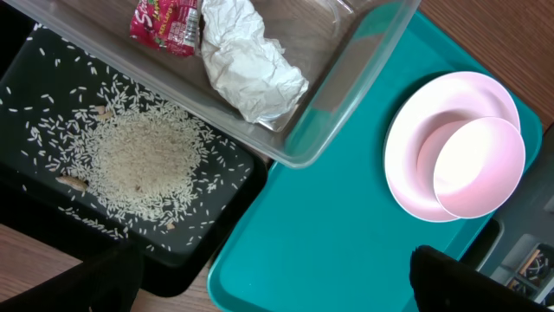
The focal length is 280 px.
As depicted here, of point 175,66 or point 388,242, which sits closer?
point 175,66

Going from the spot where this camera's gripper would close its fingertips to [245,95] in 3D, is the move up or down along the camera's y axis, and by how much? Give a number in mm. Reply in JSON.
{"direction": "up", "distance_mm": 91}

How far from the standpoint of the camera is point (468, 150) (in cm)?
34.9

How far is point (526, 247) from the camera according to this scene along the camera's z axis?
0.345m

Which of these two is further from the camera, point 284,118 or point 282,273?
point 282,273

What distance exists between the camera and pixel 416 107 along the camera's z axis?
32.5 cm

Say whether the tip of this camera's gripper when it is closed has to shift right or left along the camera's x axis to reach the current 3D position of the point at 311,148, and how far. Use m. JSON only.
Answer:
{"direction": "right", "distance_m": 0.028}

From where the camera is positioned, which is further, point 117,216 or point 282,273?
point 282,273

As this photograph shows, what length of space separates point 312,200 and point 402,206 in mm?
112

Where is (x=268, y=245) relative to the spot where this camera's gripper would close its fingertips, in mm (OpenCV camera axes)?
(-11, 76, 253)

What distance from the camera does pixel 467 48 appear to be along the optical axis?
1.096 ft

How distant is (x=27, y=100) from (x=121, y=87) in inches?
3.42

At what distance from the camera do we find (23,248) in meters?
0.303

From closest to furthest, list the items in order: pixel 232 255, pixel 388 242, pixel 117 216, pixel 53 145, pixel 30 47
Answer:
pixel 30 47 → pixel 53 145 → pixel 117 216 → pixel 232 255 → pixel 388 242

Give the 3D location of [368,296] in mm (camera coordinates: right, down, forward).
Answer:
(127, 197, 394)

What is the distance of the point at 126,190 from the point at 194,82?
5.39 inches

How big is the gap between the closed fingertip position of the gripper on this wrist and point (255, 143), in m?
0.137

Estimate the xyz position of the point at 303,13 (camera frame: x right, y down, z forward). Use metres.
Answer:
(0.026, -0.149, 0.292)

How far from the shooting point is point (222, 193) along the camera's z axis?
0.322 m

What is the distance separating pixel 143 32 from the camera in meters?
0.255

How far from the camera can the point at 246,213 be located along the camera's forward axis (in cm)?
33.2

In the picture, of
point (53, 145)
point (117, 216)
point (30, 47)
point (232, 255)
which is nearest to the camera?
point (30, 47)

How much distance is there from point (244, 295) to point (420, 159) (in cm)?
27.4

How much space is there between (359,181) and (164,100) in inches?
9.52

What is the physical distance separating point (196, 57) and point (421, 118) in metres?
0.262

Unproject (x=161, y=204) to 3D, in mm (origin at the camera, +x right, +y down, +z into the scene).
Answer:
(-131, 54, 313)

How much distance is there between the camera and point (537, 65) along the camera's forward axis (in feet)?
1.171
